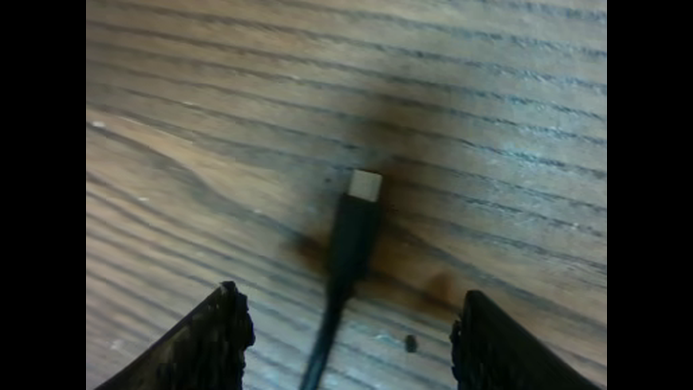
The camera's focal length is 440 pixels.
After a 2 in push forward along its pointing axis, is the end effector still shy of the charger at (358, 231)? no
